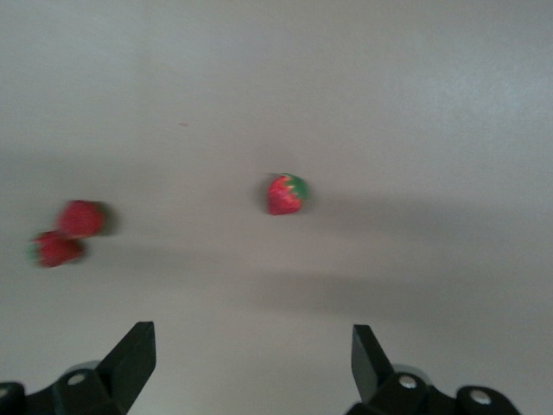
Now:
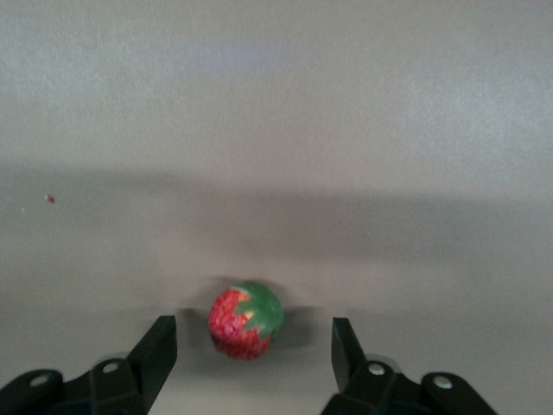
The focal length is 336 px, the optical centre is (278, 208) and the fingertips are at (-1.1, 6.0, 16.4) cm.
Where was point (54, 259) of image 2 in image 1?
[183, 158]
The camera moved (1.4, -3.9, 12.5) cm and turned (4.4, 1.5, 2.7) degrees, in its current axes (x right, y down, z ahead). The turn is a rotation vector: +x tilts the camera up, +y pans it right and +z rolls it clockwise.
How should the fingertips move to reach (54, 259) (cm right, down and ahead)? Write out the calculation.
In image 1: (183, 158)
Lens distortion: small
With the camera's turn undone = (183, 158) rotated by (-4.4, -1.5, -2.7) degrees = (173, 189)
Disparity in x = 173 − 54 = 119 px
Pixels from centre = 173 − 278 = -105 px
Depth = (focal length × move right − pixels from centre × move ahead) / disparity = (336 × 1.4 − (-105) × 12.5) / 119 = (470.4 − (-1312.5)) / 119 = 1782.9 / 119 = 15.0 cm
Right of the camera = (x − centre x) × depth / focal length = (54 − 278) × 15.0 / 336 = -10.0 cm
Down from the camera = (y − centre y) × depth / focal length = (259 − 208) × 15.0 / 336 = 2.3 cm
From the fingertips = (right, down, depth) − fingertips = (-10.0, 2.3, 15.0) − (-1.1, 6.0, 16.4) = (-8.9, -3.7, -1.4) cm
Between the fingers? no
